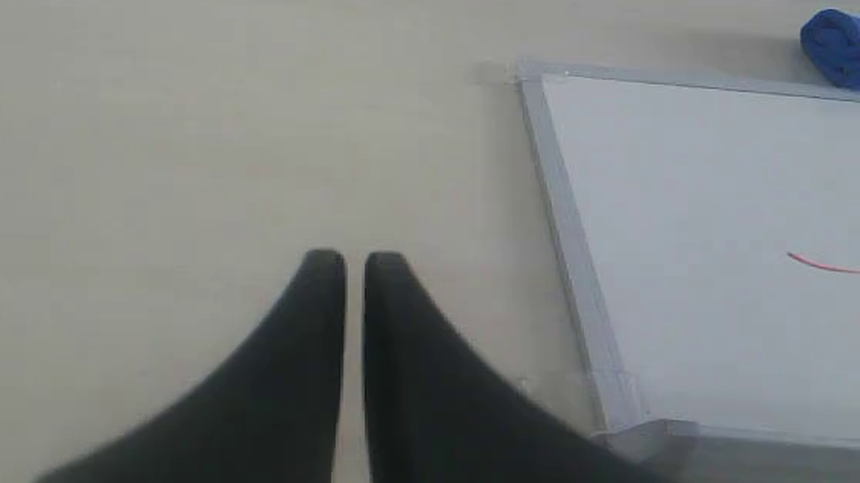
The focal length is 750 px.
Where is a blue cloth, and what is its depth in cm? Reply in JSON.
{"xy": [831, 36], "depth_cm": 53.3}
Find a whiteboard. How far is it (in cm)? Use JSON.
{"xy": [687, 187], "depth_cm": 41.6}
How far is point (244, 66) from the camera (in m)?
0.503
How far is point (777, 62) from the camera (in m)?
0.563
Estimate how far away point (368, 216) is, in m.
0.390
